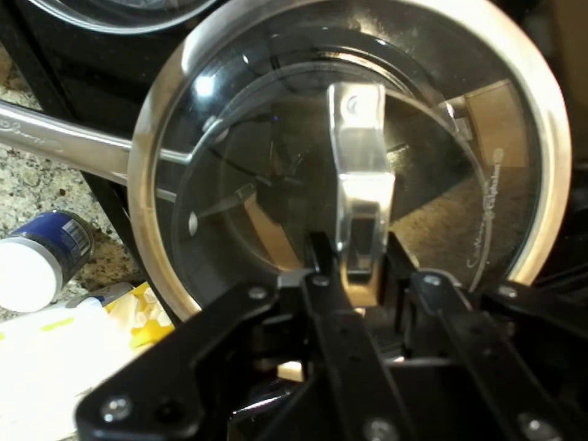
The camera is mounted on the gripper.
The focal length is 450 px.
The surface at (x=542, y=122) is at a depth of 0.18 m.
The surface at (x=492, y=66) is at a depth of 0.17 m.
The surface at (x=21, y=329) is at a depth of 0.41 m.
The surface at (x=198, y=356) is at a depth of 0.09 m.
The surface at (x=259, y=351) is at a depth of 0.12 m.
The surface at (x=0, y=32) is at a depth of 0.31 m.
